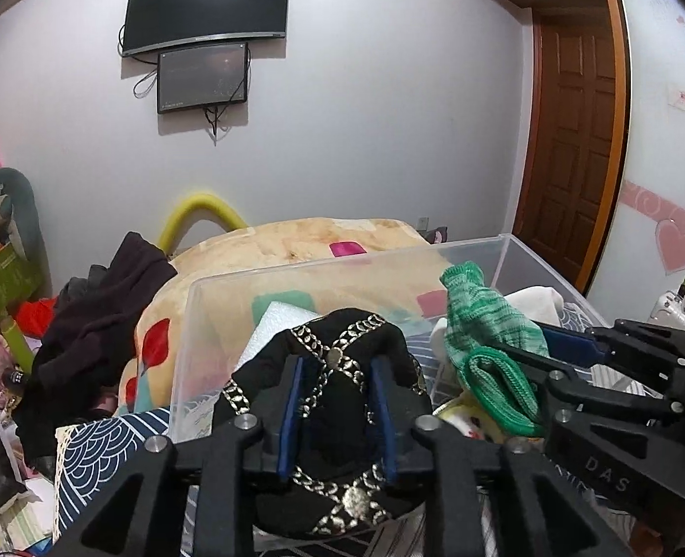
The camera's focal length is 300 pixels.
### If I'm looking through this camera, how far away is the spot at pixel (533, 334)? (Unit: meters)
0.133 meters

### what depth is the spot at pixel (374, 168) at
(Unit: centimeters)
152.5 centimeters

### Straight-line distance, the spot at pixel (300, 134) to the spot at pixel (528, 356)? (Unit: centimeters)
141.0 centimeters

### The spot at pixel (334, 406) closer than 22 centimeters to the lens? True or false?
True

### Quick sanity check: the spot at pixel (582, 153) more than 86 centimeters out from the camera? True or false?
True

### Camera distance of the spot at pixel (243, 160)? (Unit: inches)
49.7 inches

